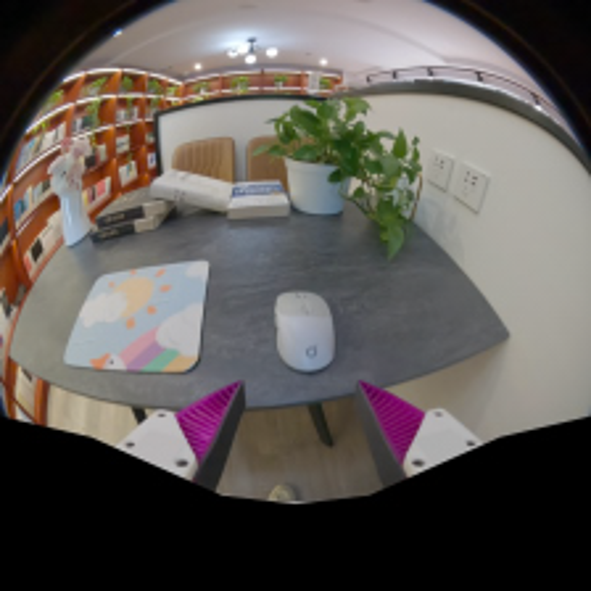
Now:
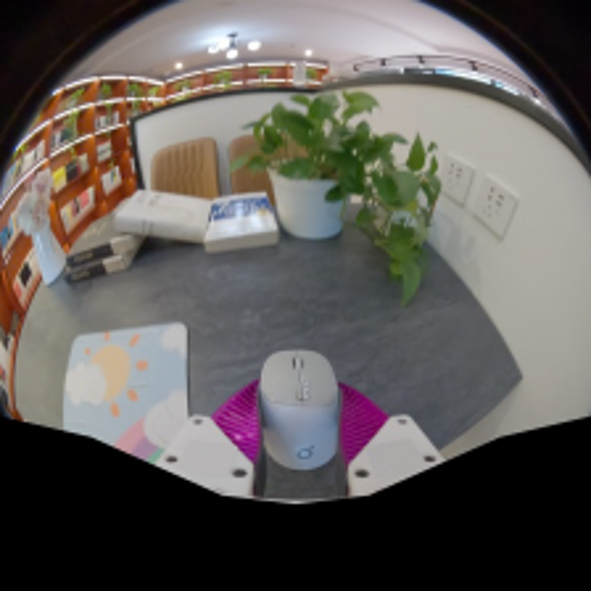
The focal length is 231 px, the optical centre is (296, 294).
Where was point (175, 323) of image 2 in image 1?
[200, 260]
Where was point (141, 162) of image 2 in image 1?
[162, 155]
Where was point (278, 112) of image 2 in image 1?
[295, 111]
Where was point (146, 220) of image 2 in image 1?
[179, 189]
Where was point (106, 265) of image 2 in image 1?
[136, 225]
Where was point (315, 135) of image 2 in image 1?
[321, 129]
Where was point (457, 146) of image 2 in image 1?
[441, 142]
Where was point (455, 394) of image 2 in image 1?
[438, 328]
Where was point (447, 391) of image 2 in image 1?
[430, 324]
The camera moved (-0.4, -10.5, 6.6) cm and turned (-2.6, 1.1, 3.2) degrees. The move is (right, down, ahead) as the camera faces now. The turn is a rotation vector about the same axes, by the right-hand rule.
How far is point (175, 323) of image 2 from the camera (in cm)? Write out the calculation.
In image 1: (200, 260)
Lens distortion: too large to triangulate
Estimated depth ~ 29.6 cm
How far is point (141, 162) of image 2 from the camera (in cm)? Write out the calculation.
In image 1: (162, 155)
Lens distortion: too large to triangulate
Estimated depth ~ 101.5 cm
